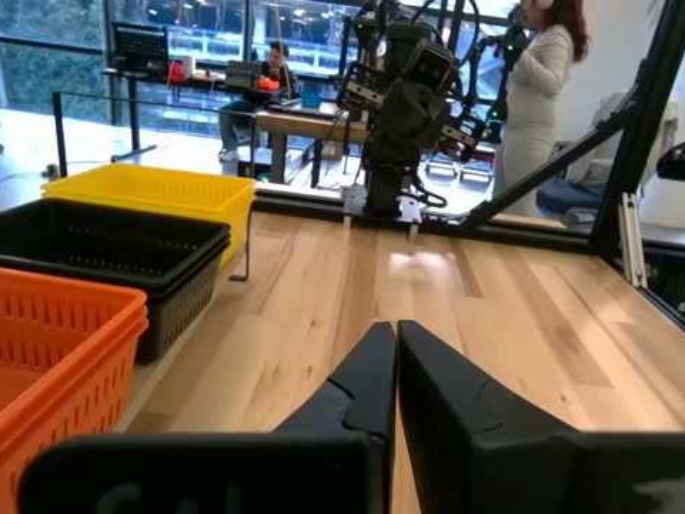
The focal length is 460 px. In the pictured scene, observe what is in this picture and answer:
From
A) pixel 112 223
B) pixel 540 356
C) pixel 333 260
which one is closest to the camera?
pixel 112 223

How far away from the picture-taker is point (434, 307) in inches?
20.41

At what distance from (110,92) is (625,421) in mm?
5058

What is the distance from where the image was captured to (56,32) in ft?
14.107

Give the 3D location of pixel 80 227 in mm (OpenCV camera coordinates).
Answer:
(-209, -23, 370)

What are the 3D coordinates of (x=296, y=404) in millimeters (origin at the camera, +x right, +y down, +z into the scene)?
(-35, 111, 346)

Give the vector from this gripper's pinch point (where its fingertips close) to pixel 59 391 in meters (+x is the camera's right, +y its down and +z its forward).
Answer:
(-0.119, 0.031, 0.065)

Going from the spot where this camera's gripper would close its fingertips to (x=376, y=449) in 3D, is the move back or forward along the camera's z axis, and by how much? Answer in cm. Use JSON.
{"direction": "back", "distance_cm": 7.3}

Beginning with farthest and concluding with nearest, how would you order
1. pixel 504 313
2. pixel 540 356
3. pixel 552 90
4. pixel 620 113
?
pixel 552 90 > pixel 620 113 > pixel 504 313 > pixel 540 356

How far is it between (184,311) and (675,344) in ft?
1.694

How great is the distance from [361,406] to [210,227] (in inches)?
12.31

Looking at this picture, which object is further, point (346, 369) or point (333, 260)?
point (333, 260)

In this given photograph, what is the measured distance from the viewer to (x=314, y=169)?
3322 millimetres

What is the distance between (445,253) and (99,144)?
4.617 metres

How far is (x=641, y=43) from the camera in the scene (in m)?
3.377

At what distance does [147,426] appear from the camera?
1.018 feet

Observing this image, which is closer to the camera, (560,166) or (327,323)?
(327,323)

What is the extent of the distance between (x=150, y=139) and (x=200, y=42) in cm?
104.9

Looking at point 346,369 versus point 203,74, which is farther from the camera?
point 203,74

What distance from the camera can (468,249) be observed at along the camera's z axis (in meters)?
0.709

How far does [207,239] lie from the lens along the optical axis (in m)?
0.359

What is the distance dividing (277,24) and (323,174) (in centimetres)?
156.4

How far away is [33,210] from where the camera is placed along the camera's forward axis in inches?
13.86

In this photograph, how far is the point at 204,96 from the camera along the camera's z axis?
4315 mm

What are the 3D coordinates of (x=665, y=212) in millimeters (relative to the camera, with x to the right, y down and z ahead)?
(2890, -402, 4048)

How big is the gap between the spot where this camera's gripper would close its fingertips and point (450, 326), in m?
0.392

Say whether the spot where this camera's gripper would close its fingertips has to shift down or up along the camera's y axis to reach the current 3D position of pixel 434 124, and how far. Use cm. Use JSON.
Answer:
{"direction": "up", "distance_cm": 18.0}
